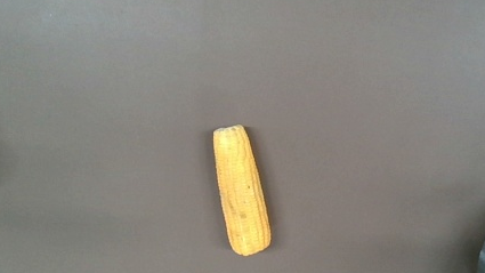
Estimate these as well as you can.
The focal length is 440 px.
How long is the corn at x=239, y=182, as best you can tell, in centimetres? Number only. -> 14.7
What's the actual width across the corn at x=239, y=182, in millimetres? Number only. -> 47
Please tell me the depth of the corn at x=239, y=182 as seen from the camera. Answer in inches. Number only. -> 19.8
